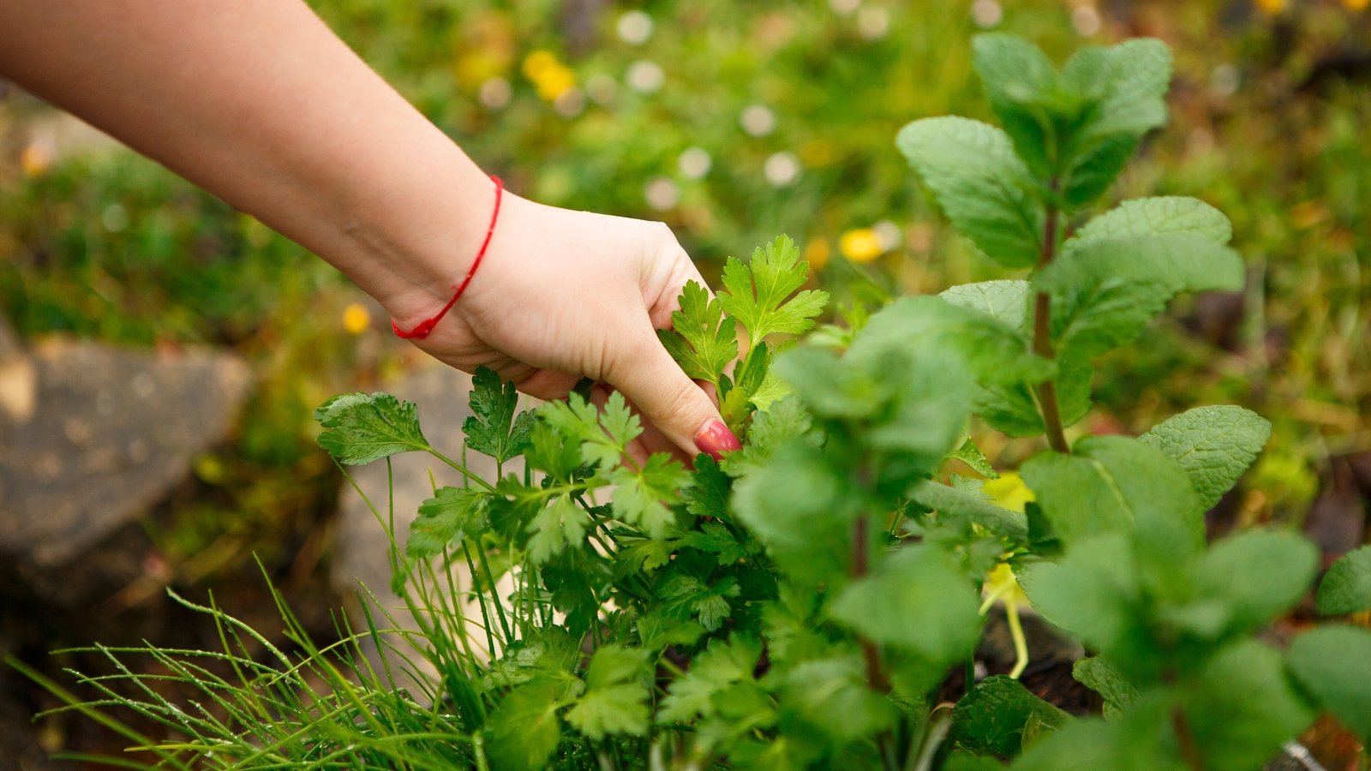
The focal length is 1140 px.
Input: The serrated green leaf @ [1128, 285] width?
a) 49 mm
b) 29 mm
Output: b)
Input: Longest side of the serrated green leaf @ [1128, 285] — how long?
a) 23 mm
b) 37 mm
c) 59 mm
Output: c)
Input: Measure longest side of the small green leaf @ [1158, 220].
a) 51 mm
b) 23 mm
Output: a)
